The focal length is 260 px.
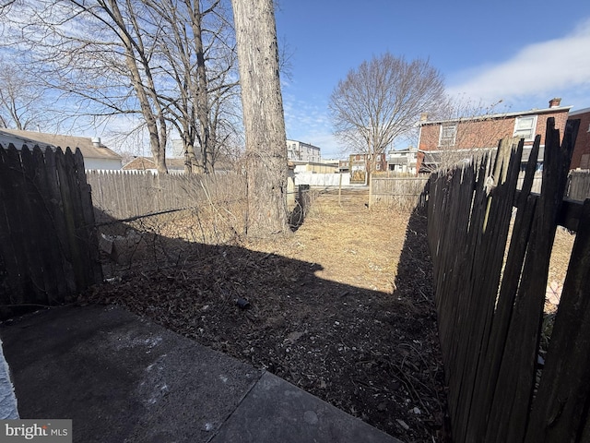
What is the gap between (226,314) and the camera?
3053 mm

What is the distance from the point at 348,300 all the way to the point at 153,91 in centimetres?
1292

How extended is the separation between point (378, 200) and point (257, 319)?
9724 mm

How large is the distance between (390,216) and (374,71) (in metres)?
25.0

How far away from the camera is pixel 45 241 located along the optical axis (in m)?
3.04

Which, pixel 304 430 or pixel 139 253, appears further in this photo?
pixel 139 253

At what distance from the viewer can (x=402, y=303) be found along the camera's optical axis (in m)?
3.34

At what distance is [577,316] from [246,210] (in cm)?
565

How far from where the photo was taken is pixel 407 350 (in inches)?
98.9

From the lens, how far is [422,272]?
14.8 feet

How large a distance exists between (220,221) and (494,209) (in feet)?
16.9

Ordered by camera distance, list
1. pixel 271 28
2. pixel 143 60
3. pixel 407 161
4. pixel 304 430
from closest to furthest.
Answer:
1. pixel 304 430
2. pixel 271 28
3. pixel 143 60
4. pixel 407 161

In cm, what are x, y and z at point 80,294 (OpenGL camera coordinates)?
(-267, -91, -329)

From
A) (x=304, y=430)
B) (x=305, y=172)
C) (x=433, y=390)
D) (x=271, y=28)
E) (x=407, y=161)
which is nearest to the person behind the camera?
(x=304, y=430)

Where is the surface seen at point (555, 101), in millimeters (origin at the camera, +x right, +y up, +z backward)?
(20477, 9459, -20734)

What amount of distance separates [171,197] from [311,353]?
948cm

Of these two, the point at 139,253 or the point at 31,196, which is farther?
the point at 139,253

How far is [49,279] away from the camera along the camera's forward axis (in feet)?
10.1

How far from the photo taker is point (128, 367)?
2.16 meters

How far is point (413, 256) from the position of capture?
5.36 metres

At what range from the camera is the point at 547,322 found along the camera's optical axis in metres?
2.45

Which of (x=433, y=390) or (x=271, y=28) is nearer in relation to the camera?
(x=433, y=390)

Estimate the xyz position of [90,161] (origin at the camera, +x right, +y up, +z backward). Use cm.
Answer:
(-2353, 696, -3039)
